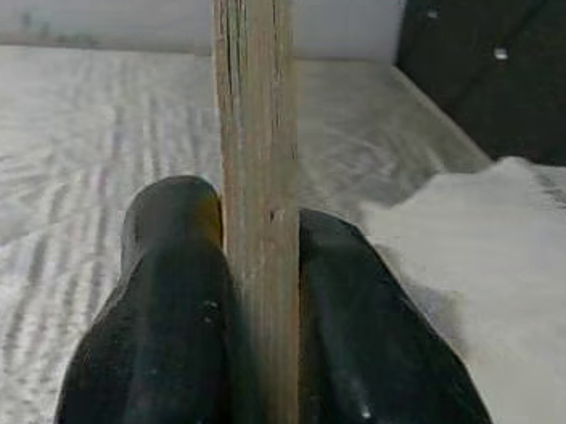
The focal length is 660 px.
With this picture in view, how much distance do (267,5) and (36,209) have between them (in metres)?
0.85

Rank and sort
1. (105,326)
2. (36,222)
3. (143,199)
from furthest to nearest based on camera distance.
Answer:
(36,222)
(143,199)
(105,326)

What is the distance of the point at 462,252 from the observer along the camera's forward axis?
27.99 inches

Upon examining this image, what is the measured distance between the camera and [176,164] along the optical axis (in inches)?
39.95

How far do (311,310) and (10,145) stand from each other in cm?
103.0

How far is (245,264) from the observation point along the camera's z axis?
73mm

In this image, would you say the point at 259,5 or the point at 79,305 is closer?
the point at 259,5

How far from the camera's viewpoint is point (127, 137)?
1.08m

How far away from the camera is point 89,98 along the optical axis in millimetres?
1189

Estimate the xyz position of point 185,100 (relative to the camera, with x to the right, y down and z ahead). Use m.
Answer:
(-0.189, -0.216, 1.237)

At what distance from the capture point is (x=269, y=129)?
74 mm

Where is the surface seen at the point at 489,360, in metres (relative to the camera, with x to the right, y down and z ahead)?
(0.176, 0.128, 0.601)

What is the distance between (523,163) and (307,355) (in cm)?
83.3

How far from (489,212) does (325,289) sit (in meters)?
0.71

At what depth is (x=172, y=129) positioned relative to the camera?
1.12 meters

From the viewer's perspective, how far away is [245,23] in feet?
0.25

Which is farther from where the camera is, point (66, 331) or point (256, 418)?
point (66, 331)

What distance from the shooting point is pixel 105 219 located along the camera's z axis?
0.86 m

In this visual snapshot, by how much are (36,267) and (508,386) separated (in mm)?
516

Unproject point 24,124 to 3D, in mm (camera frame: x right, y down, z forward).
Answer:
(-443, -150, 1068)

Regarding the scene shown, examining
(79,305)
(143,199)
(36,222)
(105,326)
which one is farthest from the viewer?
(36,222)

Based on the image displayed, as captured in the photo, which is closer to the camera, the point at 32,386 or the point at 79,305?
the point at 32,386
